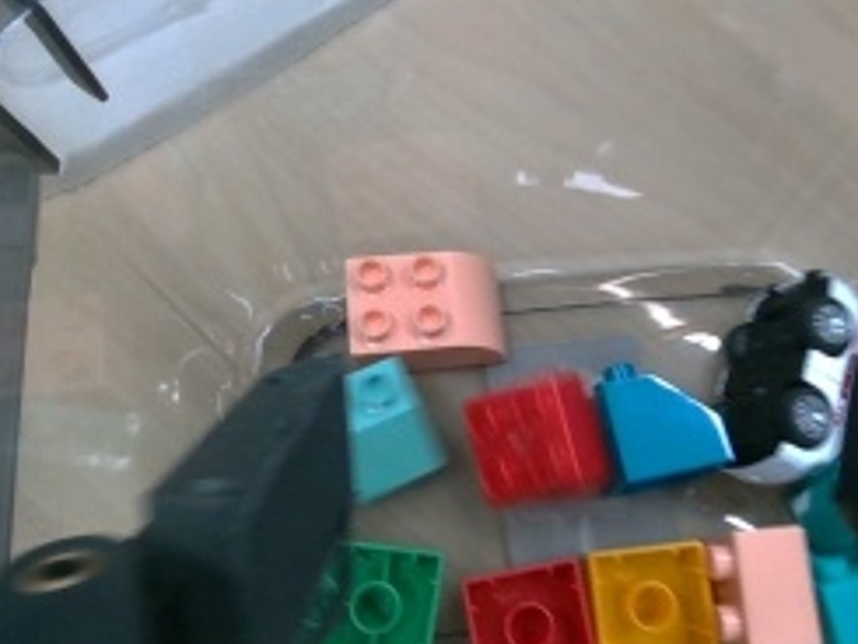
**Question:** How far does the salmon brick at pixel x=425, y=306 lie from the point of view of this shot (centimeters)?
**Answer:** 22.6

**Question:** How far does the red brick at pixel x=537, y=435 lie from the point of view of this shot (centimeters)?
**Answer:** 20.7

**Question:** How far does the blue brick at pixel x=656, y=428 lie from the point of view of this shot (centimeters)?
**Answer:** 21.0

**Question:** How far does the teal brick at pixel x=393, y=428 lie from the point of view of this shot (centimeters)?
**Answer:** 21.1

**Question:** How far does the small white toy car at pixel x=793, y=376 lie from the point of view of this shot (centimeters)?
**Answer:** 21.3

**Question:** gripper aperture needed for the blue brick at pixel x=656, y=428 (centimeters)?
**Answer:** 3.0

